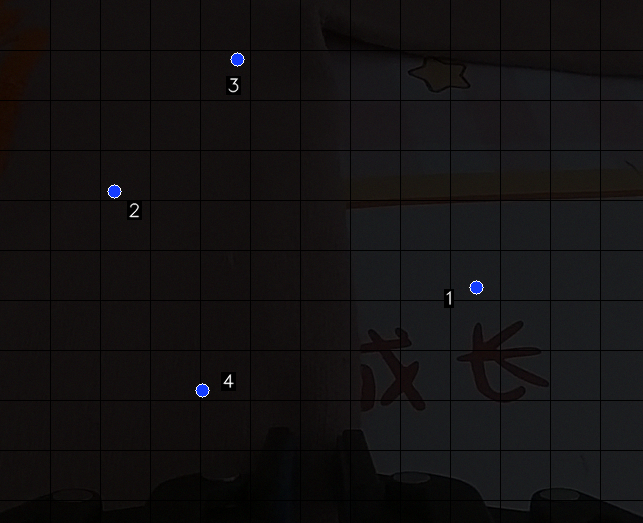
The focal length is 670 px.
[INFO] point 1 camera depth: 21.0 cm
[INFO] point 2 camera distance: 22.3 cm
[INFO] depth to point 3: 27.1 cm
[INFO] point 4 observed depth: 17.6 cm
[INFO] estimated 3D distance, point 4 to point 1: 9.1 cm
